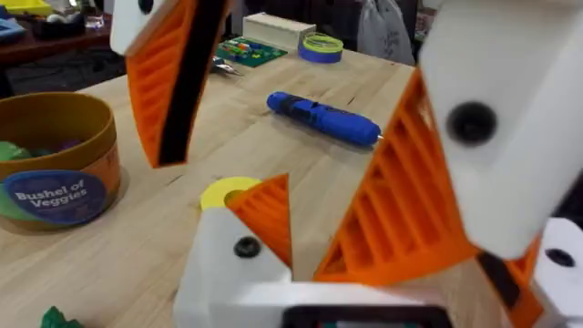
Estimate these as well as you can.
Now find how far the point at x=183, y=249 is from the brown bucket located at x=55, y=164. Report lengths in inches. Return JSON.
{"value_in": 5.5}

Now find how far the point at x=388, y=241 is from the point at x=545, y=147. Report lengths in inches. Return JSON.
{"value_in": 2.5}

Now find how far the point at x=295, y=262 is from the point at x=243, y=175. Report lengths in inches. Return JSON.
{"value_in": 6.1}

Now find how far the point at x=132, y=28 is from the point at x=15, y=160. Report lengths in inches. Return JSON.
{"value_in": 7.8}

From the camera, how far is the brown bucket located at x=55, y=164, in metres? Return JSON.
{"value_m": 0.295}

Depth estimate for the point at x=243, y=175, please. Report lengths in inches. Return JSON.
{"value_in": 17.9}

